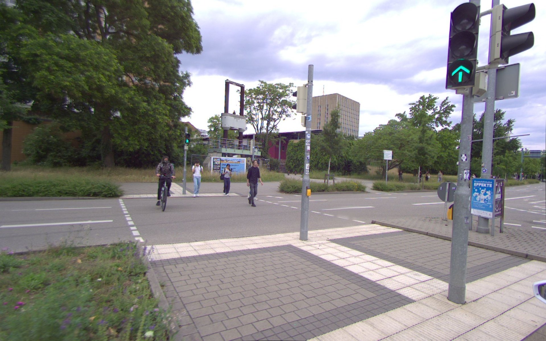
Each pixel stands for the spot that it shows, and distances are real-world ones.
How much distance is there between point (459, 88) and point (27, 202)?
13.9 metres

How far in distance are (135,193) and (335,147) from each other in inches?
510

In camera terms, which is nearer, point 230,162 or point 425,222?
point 425,222

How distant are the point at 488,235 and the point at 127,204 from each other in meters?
11.5

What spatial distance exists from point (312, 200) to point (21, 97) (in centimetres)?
1696

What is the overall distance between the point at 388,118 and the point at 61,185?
37.9 metres

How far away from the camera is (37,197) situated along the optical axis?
37.6 ft

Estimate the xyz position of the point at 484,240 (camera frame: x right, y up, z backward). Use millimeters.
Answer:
(4449, -1394, -5946)

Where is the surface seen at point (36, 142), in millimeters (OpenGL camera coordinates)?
(-21395, 2587, -25135)

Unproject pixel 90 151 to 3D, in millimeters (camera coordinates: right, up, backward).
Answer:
(-18251, 1977, -27689)

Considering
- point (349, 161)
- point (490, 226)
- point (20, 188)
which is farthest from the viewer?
point (349, 161)

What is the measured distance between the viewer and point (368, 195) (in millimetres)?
17973

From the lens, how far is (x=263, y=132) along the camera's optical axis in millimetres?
58539

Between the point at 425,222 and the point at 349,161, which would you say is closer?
the point at 425,222

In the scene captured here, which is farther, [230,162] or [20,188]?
[230,162]

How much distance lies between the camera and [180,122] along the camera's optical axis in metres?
24.8

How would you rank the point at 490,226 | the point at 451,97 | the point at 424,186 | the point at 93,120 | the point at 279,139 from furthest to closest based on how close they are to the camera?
1. the point at 279,139
2. the point at 424,186
3. the point at 93,120
4. the point at 490,226
5. the point at 451,97

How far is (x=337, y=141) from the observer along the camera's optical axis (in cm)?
1963

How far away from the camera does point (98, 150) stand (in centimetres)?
2817

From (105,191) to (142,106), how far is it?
8.76 meters

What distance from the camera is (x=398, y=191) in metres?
22.2

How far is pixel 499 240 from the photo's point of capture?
19.6ft

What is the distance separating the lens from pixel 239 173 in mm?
24400
